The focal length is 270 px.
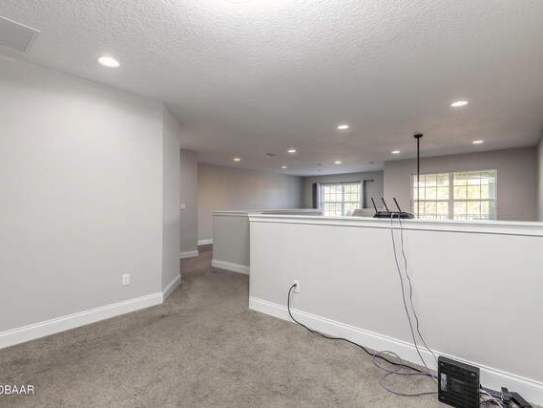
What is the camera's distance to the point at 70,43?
6.69 feet

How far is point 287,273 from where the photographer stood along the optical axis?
9.18ft

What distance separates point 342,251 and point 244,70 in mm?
1893

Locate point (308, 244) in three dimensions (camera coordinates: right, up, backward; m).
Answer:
(0.36, -0.39, -2.63)

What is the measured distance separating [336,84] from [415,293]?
82.8 inches

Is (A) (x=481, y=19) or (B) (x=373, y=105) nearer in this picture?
(A) (x=481, y=19)

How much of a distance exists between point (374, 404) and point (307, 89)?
2.78 metres

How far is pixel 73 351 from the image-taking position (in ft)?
7.04

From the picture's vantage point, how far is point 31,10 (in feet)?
5.56

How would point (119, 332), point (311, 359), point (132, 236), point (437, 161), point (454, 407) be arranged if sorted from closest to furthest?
point (454, 407)
point (311, 359)
point (119, 332)
point (132, 236)
point (437, 161)

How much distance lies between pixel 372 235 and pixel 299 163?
240 inches

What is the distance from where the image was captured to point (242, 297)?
348cm

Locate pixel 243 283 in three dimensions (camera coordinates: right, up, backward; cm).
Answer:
(-44, -123, -413)

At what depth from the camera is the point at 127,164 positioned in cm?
296

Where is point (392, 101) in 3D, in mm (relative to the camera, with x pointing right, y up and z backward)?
(1456, 1231, -3277)

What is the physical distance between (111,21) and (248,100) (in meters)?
1.64

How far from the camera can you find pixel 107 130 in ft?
9.22

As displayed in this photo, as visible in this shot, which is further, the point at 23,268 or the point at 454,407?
the point at 23,268

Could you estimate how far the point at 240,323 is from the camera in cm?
271

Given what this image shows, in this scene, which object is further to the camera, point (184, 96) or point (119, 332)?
point (184, 96)

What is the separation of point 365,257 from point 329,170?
7679 millimetres

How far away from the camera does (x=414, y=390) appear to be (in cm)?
175

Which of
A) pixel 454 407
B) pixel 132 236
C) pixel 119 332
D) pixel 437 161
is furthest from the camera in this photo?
pixel 437 161
